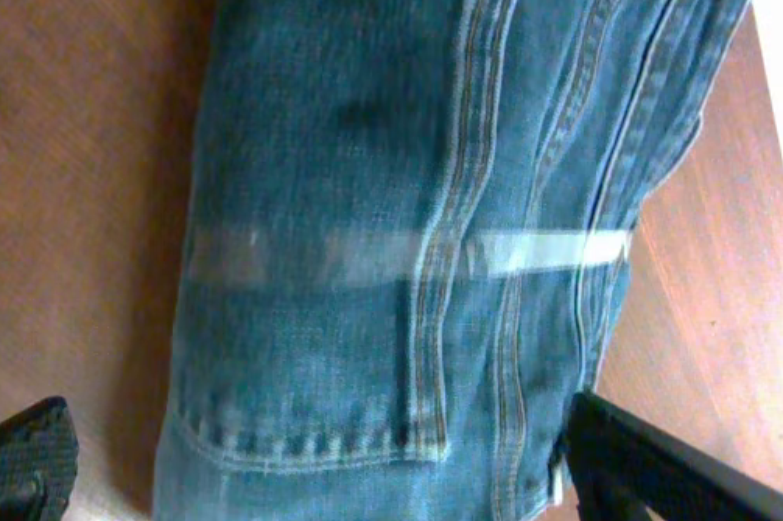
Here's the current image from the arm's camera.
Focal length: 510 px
Operator: What advance is still needed to bring the fingertips level with the jeans located at 449,118?
Robot: 4.6 centimeters.
Operator: Determine the vertical component, in the gripper camera image, of the jeans located at 449,118's offset from the gripper's pointing line.
Robot: 4.7 centimeters up.
Operator: Would lining up on the jeans located at 449,118 mean heading right?
Robot: Yes.
